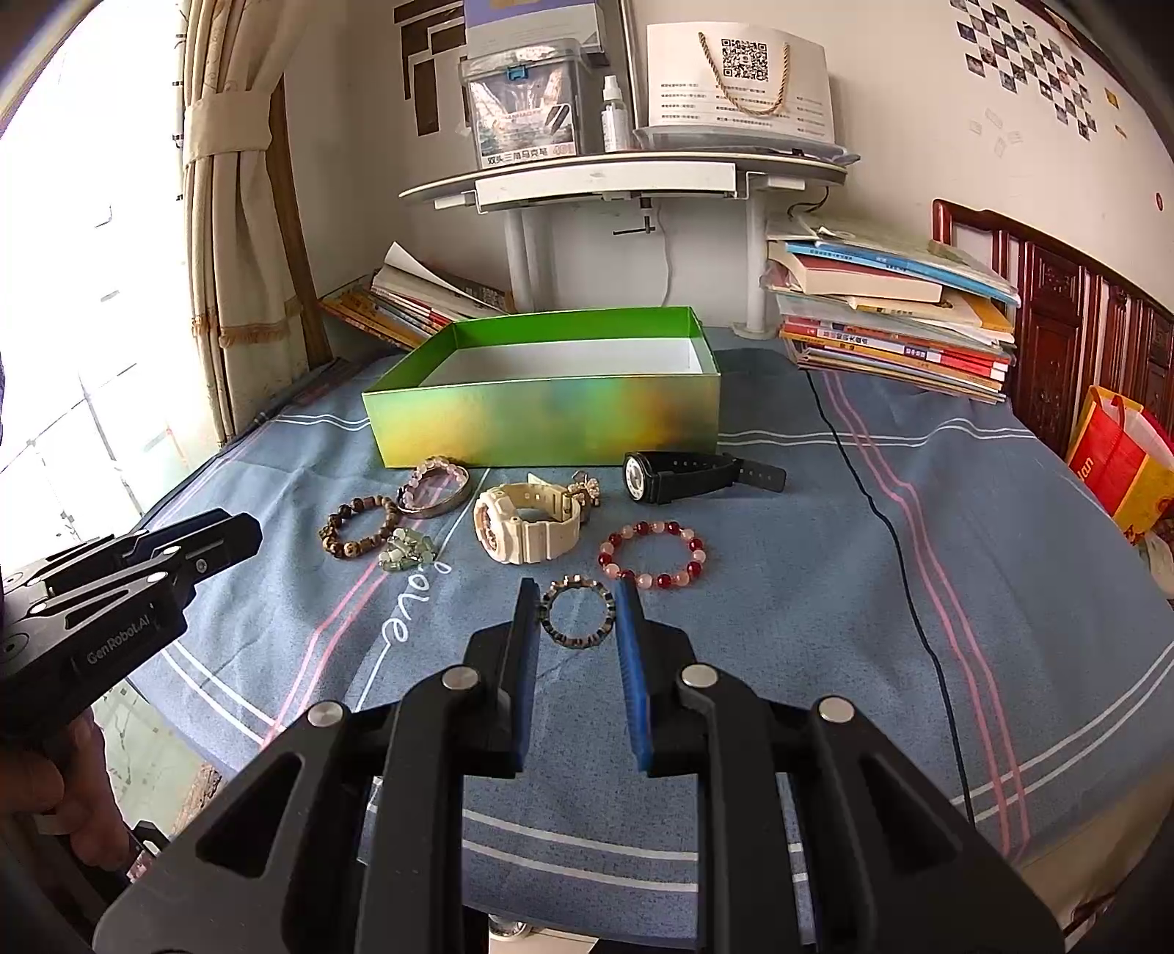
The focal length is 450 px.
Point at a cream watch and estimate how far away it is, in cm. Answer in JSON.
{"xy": [515, 541], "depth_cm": 24.5}
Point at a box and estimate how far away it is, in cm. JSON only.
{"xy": [564, 389], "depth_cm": 30.7}
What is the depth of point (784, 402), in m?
0.41
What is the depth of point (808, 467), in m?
0.32
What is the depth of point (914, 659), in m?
0.17
